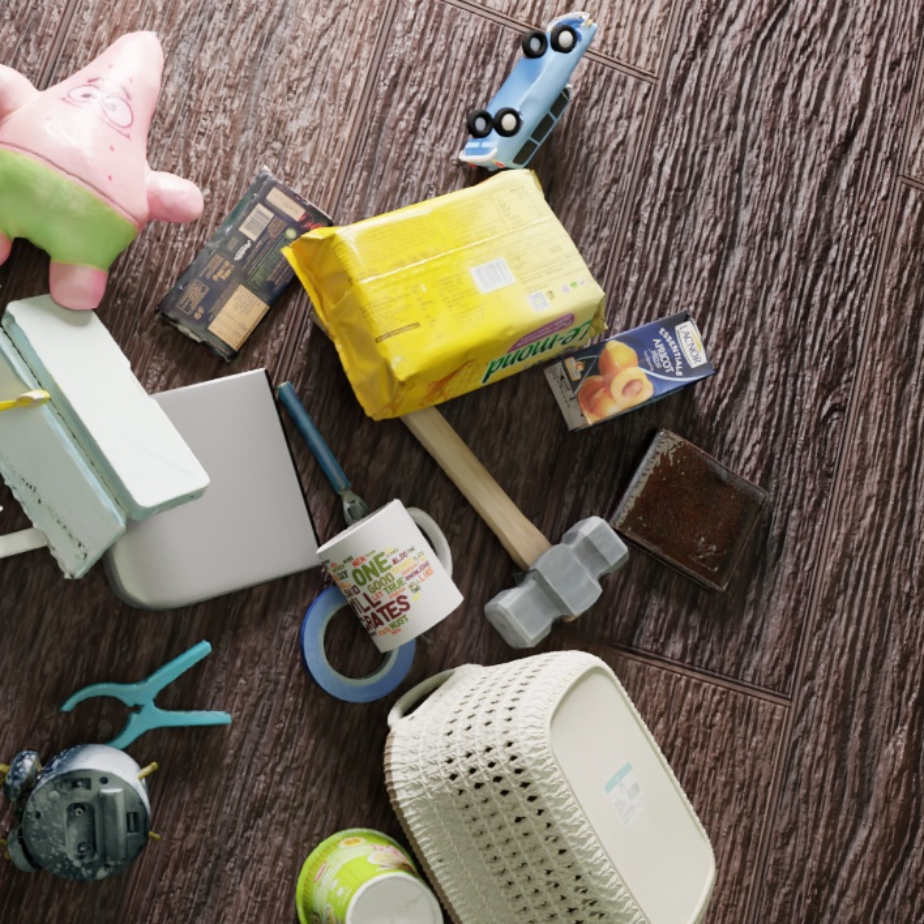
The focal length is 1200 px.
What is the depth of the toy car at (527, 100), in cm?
100.6
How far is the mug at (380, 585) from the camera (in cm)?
91.3
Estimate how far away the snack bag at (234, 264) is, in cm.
96.0
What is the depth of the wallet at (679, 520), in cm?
100.9
